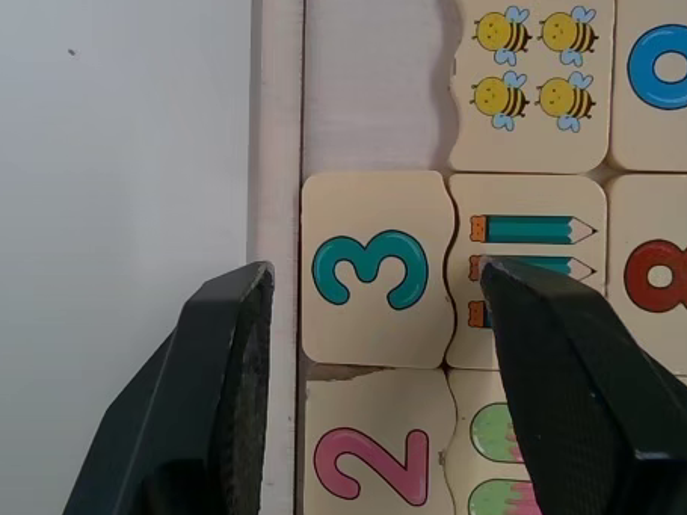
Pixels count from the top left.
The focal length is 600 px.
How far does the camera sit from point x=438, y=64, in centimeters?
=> 10.9
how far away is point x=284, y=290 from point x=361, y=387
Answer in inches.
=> 0.9
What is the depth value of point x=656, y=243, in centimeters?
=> 10.6
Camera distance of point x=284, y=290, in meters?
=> 0.116
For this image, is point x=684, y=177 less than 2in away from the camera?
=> no
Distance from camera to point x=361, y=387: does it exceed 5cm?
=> yes
